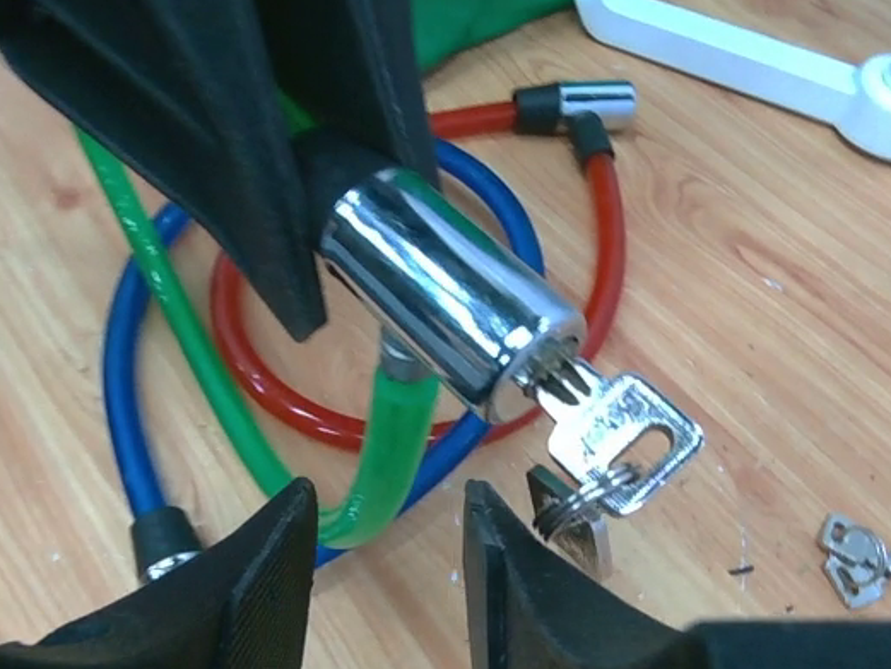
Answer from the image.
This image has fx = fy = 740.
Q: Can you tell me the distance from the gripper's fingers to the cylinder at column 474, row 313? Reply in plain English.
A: Estimated at 5.8 cm.
